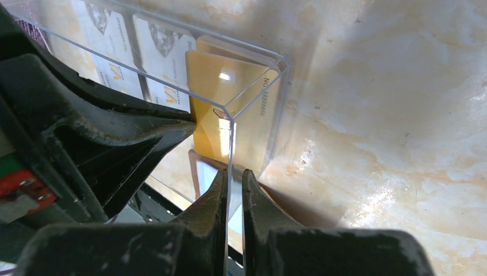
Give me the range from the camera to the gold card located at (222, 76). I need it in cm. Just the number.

14.2

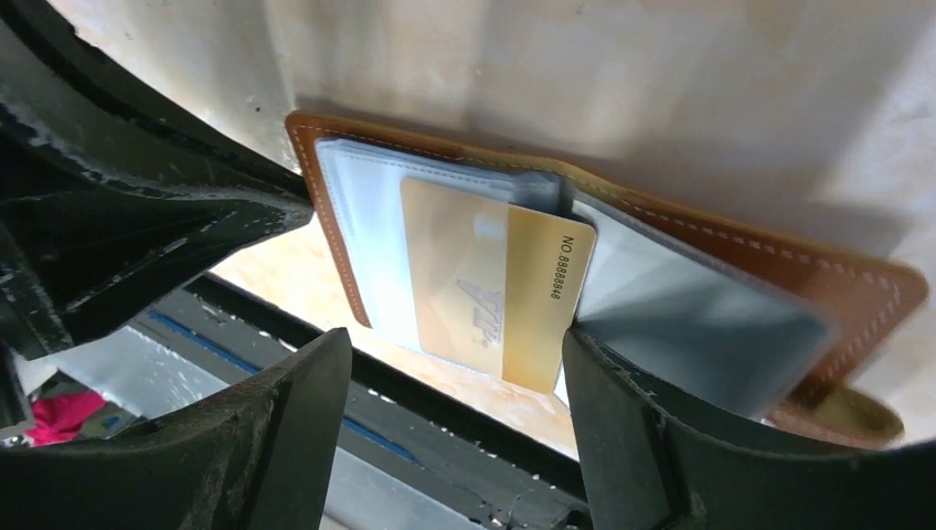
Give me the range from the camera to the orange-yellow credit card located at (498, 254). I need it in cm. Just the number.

13.3

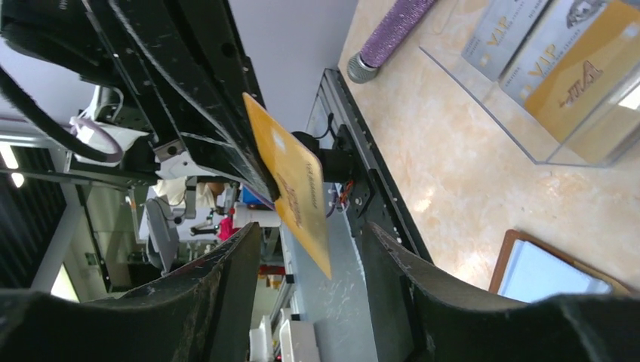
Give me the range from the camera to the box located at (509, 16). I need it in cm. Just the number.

29.8

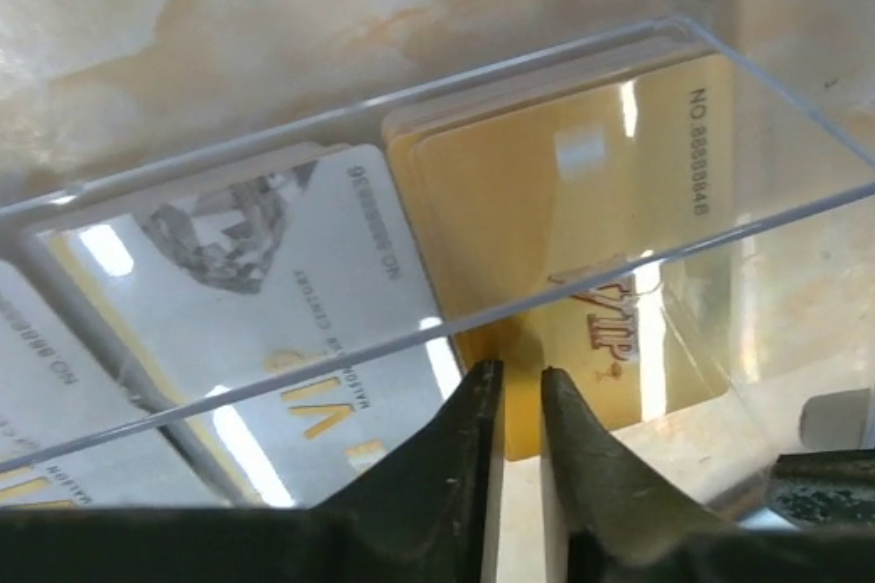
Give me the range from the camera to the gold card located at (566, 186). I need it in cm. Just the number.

13.0

